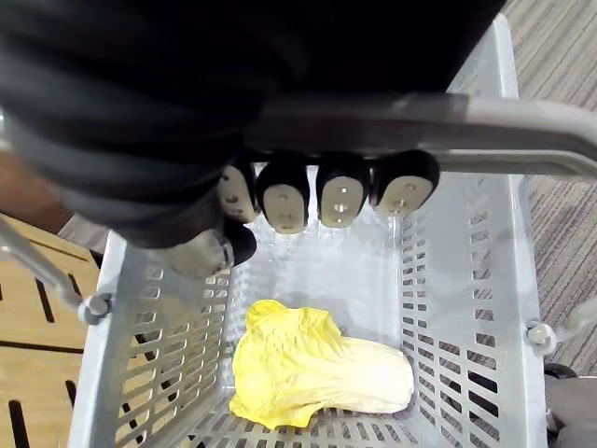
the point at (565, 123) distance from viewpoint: 0.070 m
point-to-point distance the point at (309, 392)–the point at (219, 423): 0.091 m
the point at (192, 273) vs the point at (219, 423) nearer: the point at (192, 273)
